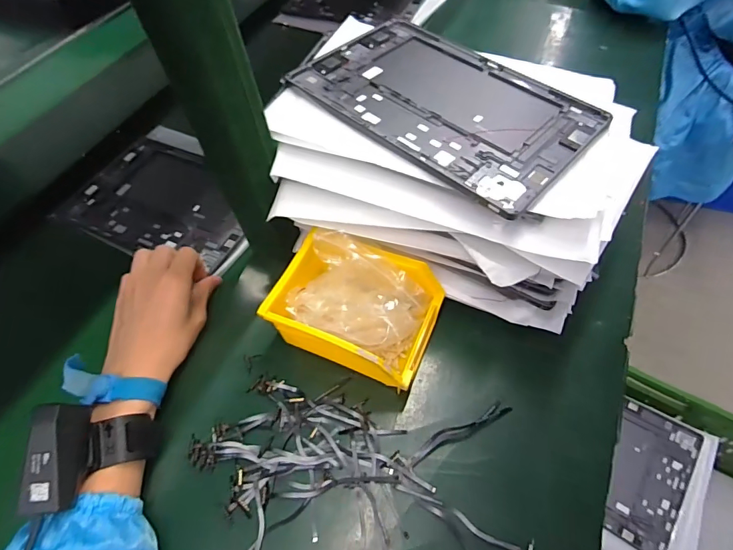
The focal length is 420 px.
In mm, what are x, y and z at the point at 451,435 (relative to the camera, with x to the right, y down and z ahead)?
(74, 139, 366)

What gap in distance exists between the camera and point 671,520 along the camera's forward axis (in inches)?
29.28

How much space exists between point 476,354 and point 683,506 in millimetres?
641

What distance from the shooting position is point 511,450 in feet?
1.198

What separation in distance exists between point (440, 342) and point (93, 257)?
1.523 feet

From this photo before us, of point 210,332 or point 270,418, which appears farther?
point 210,332

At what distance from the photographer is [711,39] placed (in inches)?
32.36

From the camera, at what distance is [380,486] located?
1.146ft

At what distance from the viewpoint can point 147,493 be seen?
34.7 centimetres

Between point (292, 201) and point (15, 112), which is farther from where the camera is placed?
point (15, 112)

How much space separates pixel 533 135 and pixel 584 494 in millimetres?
299

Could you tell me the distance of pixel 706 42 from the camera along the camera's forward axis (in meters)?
0.827

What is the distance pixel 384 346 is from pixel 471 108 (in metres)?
0.236

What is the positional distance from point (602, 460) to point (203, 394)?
355 mm

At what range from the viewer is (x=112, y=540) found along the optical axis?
0.285 metres

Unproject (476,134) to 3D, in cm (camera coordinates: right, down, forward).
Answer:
(9.4, -12.0, 36.0)

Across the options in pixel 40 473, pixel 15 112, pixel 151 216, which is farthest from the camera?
pixel 15 112

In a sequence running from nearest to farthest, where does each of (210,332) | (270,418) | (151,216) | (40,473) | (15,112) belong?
(40,473)
(270,418)
(210,332)
(151,216)
(15,112)

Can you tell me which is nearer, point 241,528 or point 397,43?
point 241,528

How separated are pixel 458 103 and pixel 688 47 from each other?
73.4 cm

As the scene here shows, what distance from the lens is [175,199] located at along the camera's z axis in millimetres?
554

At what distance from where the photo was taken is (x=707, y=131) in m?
0.862

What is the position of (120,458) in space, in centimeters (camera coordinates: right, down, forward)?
(-18.9, 14.1, 32.4)
